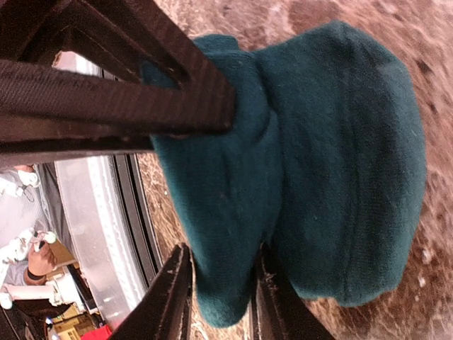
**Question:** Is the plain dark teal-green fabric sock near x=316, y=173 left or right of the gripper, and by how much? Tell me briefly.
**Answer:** Estimate: 0.026 metres to the right.

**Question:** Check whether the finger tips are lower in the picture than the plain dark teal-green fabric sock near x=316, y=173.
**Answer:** Yes.

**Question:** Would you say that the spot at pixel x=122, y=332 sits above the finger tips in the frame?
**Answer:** No.

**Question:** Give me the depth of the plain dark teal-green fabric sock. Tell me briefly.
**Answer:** 0.064 metres from the camera.

